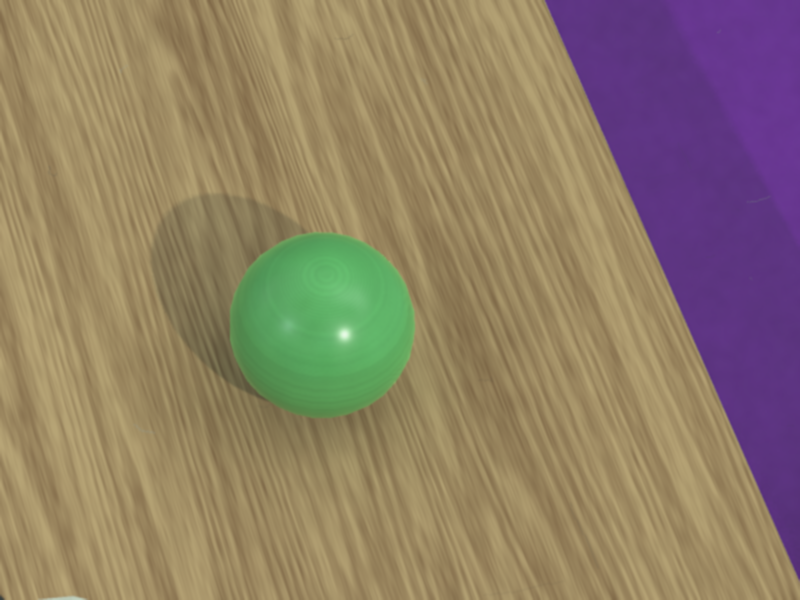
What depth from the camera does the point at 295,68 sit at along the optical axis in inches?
38.44

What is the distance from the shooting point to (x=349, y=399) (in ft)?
2.87

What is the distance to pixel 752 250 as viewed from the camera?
181.4 centimetres

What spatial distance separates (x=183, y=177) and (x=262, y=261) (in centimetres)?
8.2

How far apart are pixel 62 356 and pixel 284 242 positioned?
0.08 metres

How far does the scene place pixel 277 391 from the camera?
873 millimetres

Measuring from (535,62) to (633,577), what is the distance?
0.20 metres

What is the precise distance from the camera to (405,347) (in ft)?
2.88

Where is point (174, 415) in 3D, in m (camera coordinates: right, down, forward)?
(-0.070, 0.036, 0.901)

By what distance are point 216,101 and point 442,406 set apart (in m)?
0.14

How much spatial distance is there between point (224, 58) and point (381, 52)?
53mm

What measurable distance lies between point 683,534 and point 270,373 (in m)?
0.14

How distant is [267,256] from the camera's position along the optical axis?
0.88 metres

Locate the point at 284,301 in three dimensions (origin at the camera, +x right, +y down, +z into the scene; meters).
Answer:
(-0.034, 0.000, 0.863)

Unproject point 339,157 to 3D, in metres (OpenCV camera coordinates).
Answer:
(-0.020, -0.047, 0.958)

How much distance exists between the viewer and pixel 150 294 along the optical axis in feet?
3.03

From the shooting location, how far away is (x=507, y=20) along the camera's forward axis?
39.11 inches

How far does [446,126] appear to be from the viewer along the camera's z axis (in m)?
0.97
